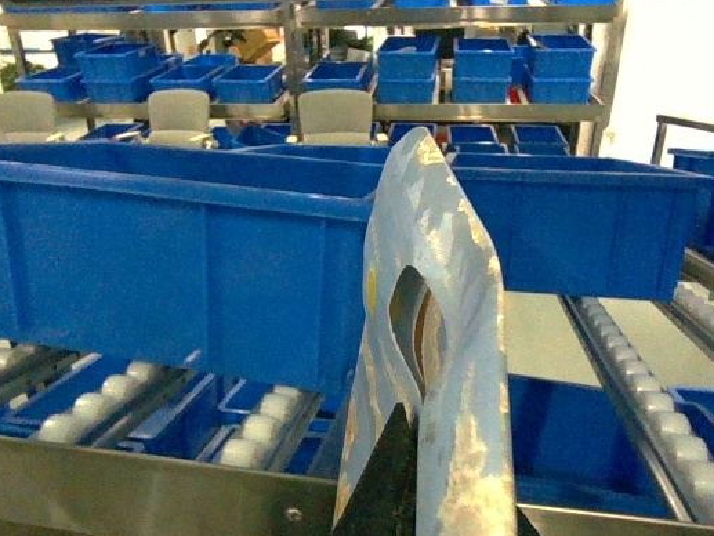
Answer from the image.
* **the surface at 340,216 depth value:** 41.1cm
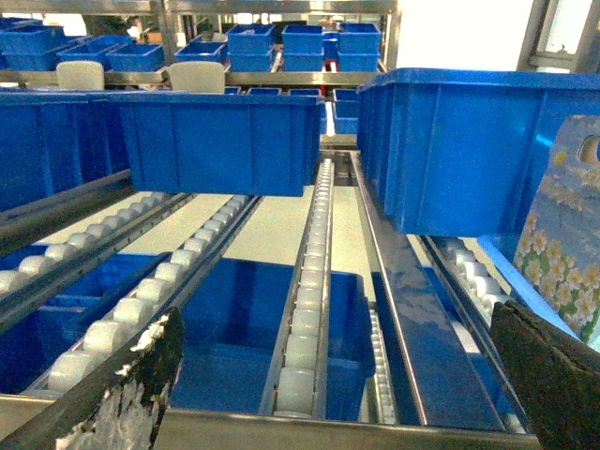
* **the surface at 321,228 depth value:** 52.8cm
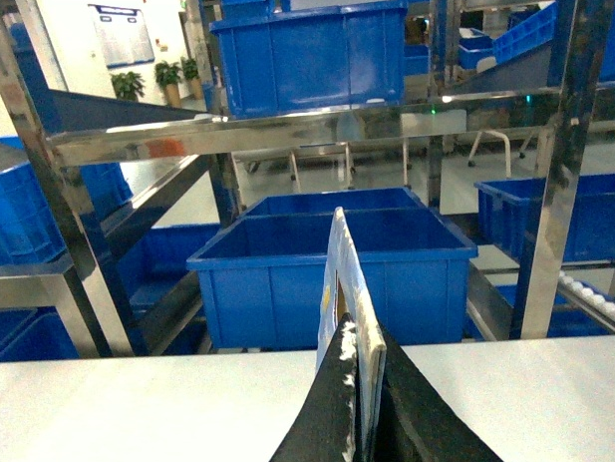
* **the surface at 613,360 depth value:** 52.8cm
